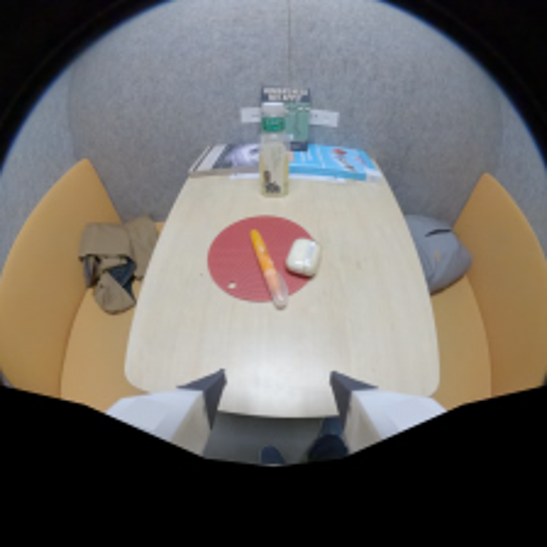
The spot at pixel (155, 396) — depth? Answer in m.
Depth: 0.077 m.
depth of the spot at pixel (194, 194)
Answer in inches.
The camera is 17.8 in from the spot at pixel (194, 194).
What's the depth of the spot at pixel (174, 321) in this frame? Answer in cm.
Maybe 26.7 cm.
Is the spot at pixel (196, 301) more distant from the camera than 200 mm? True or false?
true
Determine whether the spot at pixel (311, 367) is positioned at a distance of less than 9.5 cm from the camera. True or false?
false
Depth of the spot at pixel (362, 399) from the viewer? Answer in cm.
The depth is 8.2 cm.
